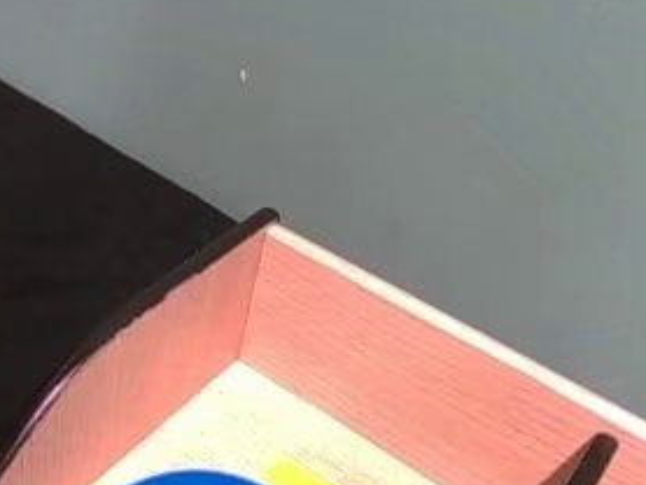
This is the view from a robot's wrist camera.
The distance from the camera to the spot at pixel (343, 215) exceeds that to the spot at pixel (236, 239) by 21.3 cm.
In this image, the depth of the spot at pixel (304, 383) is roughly 28.7 cm.
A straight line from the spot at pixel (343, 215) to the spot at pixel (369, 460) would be 21.0 cm long.
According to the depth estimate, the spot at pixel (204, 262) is 24.8 cm from the camera.
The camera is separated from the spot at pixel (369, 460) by 27.7 cm.
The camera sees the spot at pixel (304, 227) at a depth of 48.8 cm.
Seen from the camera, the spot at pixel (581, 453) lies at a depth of 24.4 cm.
